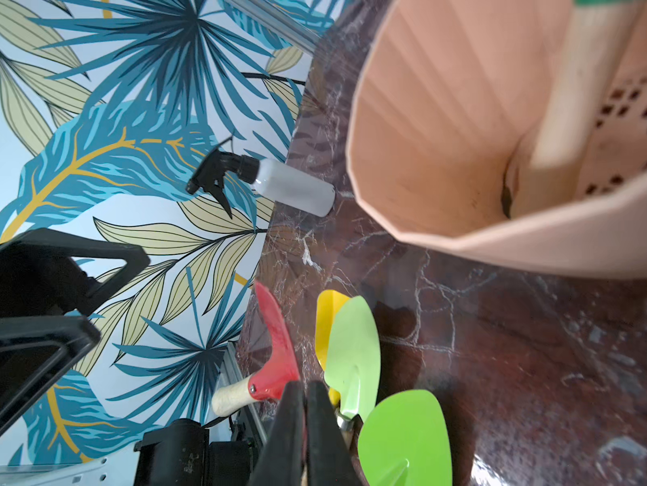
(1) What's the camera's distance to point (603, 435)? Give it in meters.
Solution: 0.136 m
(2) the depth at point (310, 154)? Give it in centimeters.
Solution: 51.1 cm
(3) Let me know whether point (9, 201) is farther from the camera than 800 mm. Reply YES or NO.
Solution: NO
